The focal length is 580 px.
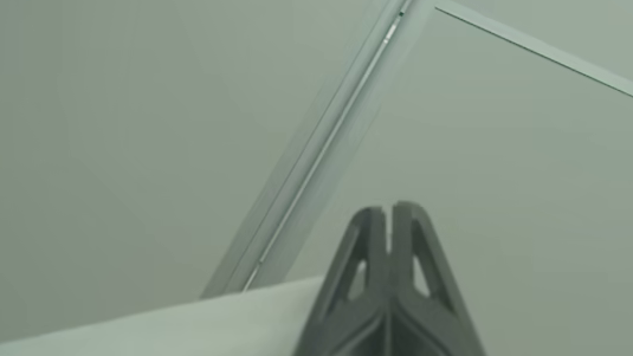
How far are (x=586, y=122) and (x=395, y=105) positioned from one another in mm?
237

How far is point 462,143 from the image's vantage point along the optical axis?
695mm

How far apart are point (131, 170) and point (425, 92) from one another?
1.220ft

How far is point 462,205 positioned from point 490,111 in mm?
126

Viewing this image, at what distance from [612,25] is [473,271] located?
1.207 feet

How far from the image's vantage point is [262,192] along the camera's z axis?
0.714 meters

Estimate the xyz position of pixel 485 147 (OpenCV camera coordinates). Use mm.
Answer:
(206, -38, 691)

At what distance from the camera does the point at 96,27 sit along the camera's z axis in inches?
30.88

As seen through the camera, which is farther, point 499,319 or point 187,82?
point 187,82

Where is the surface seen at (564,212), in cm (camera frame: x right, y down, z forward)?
(29.1, 4.1, 65.7)

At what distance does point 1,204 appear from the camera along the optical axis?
729 mm

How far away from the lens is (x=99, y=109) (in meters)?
0.755

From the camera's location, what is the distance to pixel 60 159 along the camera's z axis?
74.1cm

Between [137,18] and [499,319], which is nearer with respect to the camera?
[499,319]

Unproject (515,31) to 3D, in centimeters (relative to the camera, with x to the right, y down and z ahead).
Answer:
(25.3, -18.8, 71.8)

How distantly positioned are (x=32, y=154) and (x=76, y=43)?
0.154 metres

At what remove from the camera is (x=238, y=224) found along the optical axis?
707 millimetres

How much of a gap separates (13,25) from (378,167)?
1.668 feet

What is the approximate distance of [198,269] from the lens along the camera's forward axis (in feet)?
2.288

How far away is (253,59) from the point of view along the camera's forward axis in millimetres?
760

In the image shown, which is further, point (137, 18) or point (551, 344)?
point (137, 18)
